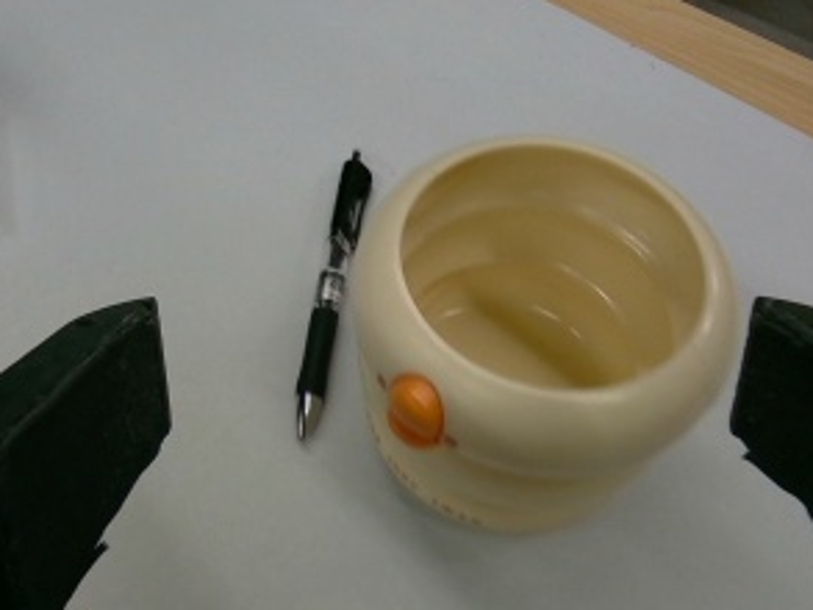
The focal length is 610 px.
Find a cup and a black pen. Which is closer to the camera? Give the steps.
Cup: at (542, 298), depth ≈ 23.1 cm
Black pen: at (356, 173), depth ≈ 29.2 cm
Comparison: 23.1 < 29.2
Closer: cup
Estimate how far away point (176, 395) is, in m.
0.241
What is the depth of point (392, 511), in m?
0.215
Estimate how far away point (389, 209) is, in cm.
16.6
